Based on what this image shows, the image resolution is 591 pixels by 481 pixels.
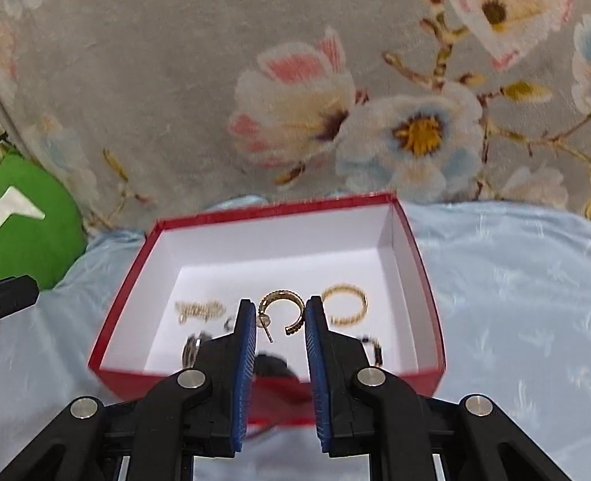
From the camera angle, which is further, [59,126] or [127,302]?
[59,126]

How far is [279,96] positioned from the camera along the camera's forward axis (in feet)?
1.38

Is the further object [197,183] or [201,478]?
[197,183]

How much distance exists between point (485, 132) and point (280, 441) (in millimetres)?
455

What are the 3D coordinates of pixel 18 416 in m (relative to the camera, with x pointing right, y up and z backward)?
(-0.358, -0.238, -0.313)

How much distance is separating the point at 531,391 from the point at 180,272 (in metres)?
0.49

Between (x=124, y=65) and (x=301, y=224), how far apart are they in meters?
0.33

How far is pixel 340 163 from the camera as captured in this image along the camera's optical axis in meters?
0.50

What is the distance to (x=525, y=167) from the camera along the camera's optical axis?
0.44 meters

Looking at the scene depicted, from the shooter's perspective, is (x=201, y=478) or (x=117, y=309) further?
(x=117, y=309)

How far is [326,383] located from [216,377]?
27 mm

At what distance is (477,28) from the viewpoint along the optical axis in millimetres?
321

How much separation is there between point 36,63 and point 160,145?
26.4 centimetres

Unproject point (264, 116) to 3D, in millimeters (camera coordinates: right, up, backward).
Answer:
(-40, 163, -445)

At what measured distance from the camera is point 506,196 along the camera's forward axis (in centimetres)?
49.1

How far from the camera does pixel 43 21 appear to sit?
13.69 inches

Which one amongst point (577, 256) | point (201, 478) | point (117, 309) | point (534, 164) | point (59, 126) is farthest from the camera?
point (59, 126)

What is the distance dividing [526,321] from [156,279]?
0.48 m

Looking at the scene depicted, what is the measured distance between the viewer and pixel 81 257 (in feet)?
1.99

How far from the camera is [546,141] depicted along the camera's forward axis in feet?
1.32

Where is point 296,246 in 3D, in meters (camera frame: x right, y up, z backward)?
(0.001, -0.008, -0.487)

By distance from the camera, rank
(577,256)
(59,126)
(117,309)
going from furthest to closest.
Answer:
(59,126), (577,256), (117,309)

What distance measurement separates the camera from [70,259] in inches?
23.60
